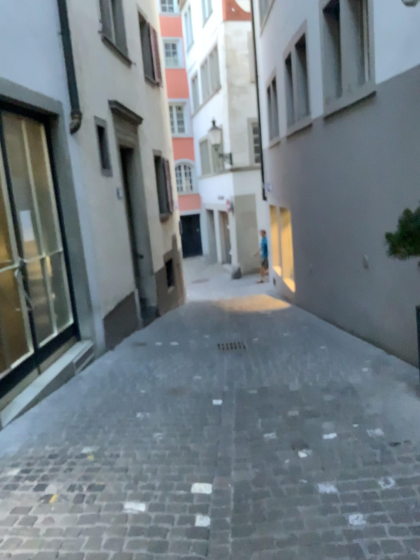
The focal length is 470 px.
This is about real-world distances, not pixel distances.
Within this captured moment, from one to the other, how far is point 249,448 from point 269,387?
4.23ft

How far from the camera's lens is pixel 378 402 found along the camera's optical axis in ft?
11.9

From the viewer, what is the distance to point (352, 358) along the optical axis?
4.90m

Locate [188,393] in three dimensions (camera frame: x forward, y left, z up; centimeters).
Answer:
(423, 19, -107)

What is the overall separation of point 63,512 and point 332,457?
1529mm

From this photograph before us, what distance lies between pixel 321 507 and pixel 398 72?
3.79 metres

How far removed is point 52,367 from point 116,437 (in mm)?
1812

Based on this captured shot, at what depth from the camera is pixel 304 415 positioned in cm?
351

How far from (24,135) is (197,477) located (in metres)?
3.60

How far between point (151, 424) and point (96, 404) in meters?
0.72

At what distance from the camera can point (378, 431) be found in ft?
10.1

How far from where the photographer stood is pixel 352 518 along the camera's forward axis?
2.17 metres

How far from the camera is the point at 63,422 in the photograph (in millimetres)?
3662

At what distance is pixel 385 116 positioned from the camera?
4.56m

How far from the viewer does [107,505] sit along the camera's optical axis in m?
2.44

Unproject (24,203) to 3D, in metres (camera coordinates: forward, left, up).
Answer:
(4.55, 1.78, 0.68)

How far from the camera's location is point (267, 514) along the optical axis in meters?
2.29

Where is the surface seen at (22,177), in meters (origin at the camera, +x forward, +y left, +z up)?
(4.52, 1.79, 0.92)
